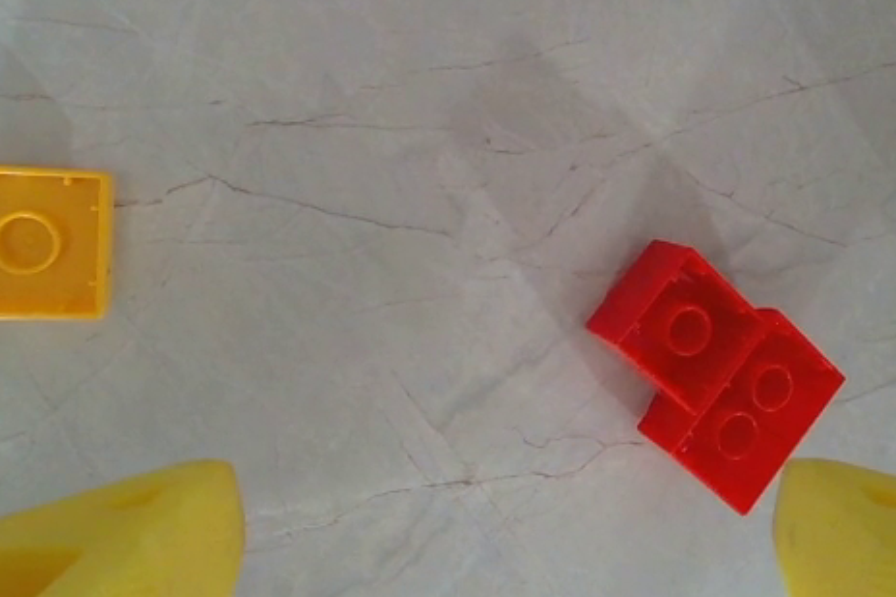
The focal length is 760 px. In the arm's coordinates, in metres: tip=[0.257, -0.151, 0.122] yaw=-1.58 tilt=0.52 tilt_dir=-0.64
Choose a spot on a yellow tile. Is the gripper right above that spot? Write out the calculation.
Yellow tile: pixel (22, 234)
Where the gripper would land: (372, 337)
Gap right in the image ≈ -0.074 m
Gap up in the image ≈ 0.029 m
Image right, in the arm's axes = (cos(yaw), sin(yaw)) = (cos(-1.58), sin(-1.58)) = (-0.009, -1.000)
Image up, in the arm's axes = (-sin(yaw), cos(yaw)) = (1.000, -0.009)
Move = gap right * image right + gap up * image up = -0.074 * (-0.009, -1.000) + 0.029 * (1.000, -0.009) = (0.030, 0.074) m
Target = tip + move = (0.257, -0.151) + (0.030, 0.074) = (0.287, -0.077) m
Distance to move = sqrt(0.030^2 + 0.074^2) = 0.080 m
Lined up (within 0.02 m)? 0.080 >= 0.02, so no
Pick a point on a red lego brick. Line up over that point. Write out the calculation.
Red lego brick: pixel (674, 317)
Where the gripper would land: (372, 337)
Gap right in the image ≈ 0.072 m
Gap up in the image ≈ 0.005 m
Image right, in the arm's axes = (cos(yaw), sin(yaw)) = (cos(-1.58), sin(-1.58)) = (-0.009, -1.000)
Image up, in the arm's axes = (-sin(yaw), cos(yaw)) = (1.000, -0.009)
Move = gap right * image right + gap up * image up = 0.072 * (-0.009, -1.000) + 0.005 * (1.000, -0.009) = (0.004, -0.072) m
Target = tip + move = (0.257, -0.151) + (0.004, -0.072) = (0.261, -0.223) m
Distance to move = sqrt(0.004^2 + (-0.072)^2) = 0.072 m
Lined up already (within 0.02 m)? 0.072 >= 0.02, so no
